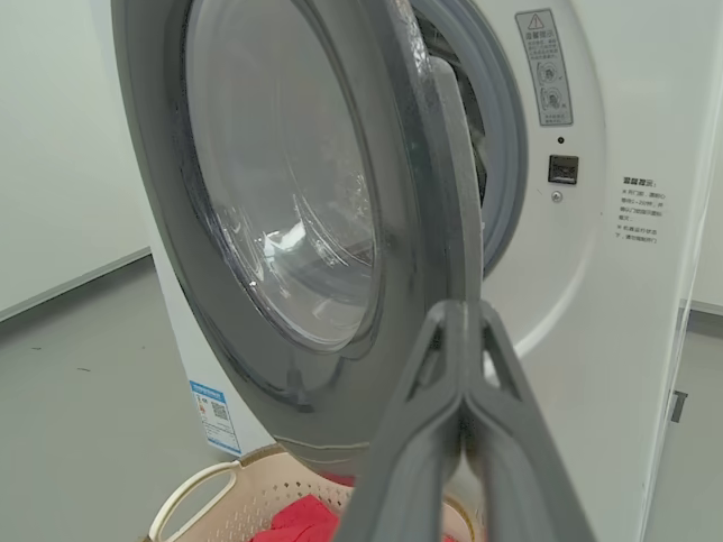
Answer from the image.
(1) Tell me the distance from the camera to the spot at pixel (79, 189).
Solution: 1294 mm
(2) In terms of depth, which comes first from the camera: the spot at pixel (677, 533) or the spot at pixel (43, 137)?
Solution: the spot at pixel (677, 533)
(3) Range to the spot at pixel (47, 56)?
Solution: 1194 mm
